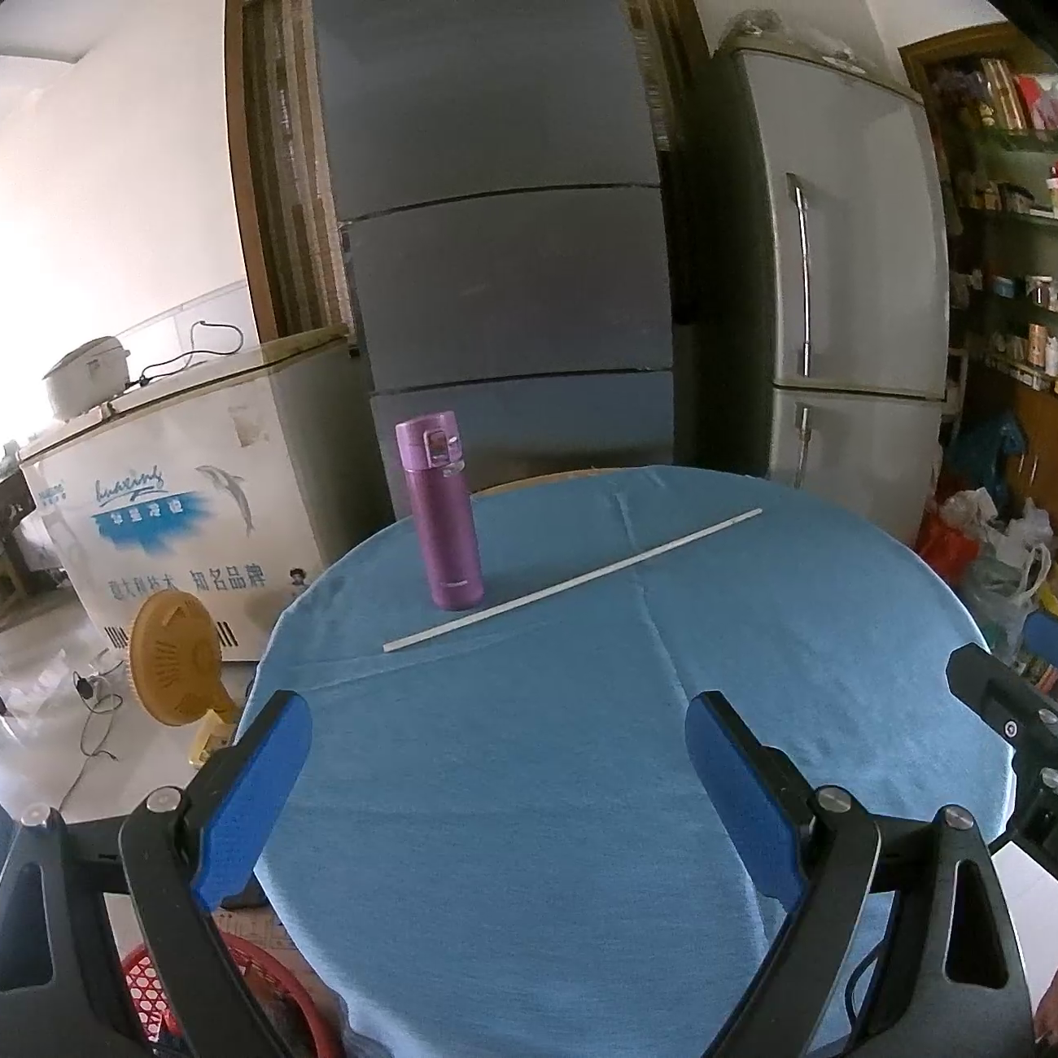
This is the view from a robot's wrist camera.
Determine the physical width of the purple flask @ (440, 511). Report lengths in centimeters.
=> 6.0 centimeters
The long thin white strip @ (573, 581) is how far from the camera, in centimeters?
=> 57.6 centimeters
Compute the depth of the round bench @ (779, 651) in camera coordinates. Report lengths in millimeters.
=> 431 millimeters
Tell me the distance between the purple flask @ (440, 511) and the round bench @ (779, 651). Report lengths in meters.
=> 0.370 meters
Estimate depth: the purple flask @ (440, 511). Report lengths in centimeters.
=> 50.0 centimeters
